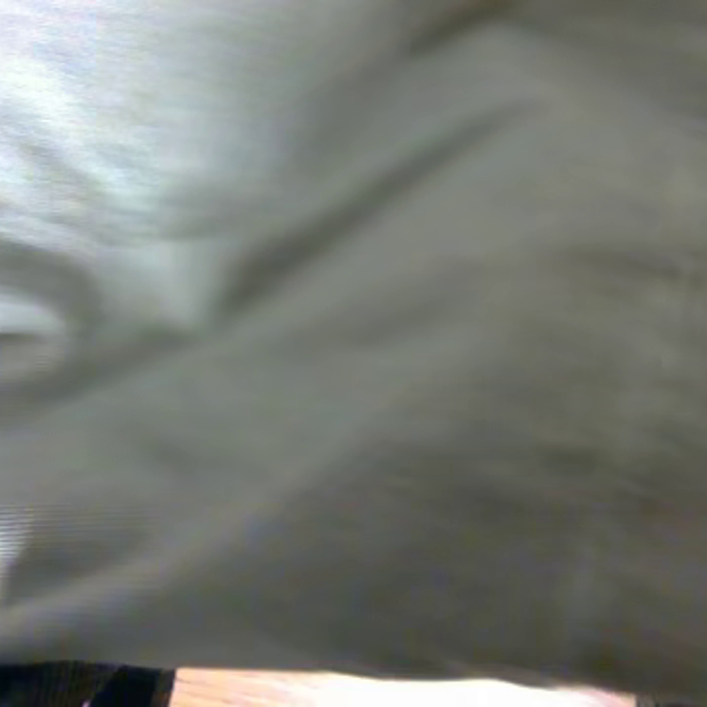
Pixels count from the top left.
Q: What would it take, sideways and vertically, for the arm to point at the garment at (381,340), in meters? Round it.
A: 0.00 to the left; 0.03 up
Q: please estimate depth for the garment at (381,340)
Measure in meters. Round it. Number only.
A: 0.09
